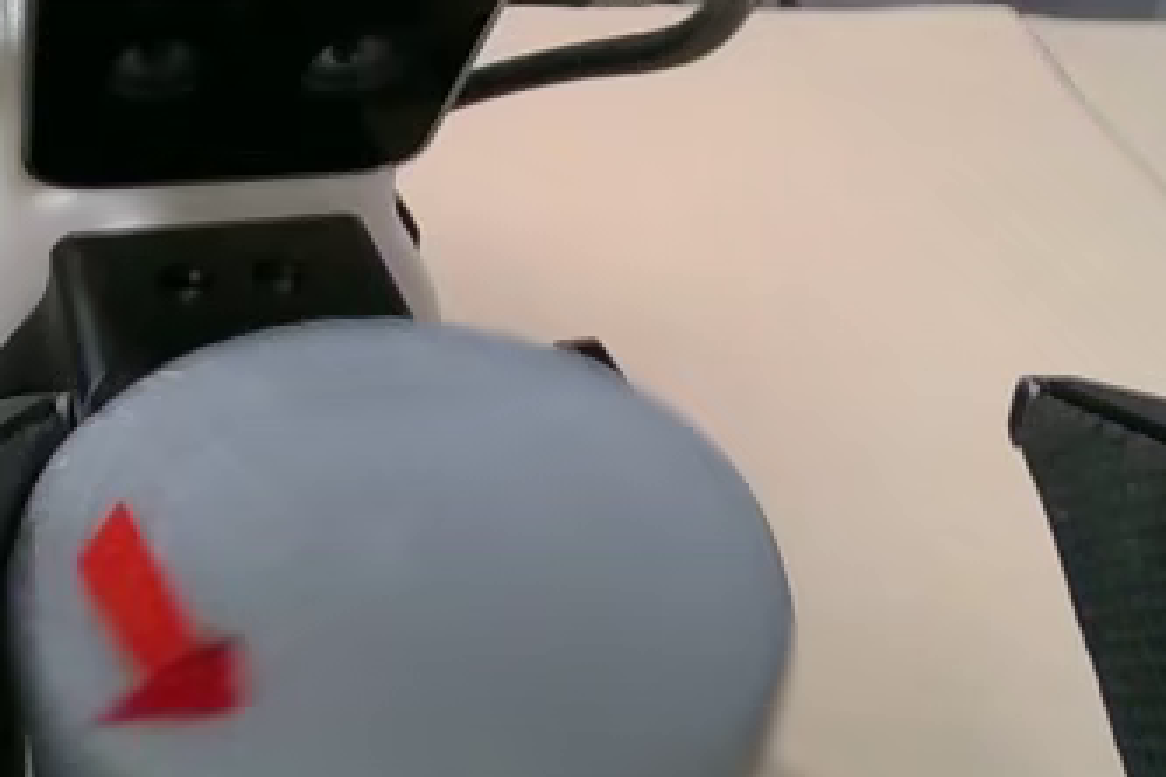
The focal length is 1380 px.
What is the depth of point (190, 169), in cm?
13.7
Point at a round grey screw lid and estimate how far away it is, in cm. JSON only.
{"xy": [404, 582], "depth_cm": 7.8}
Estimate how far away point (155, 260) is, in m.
0.14
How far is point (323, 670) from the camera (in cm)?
7.4
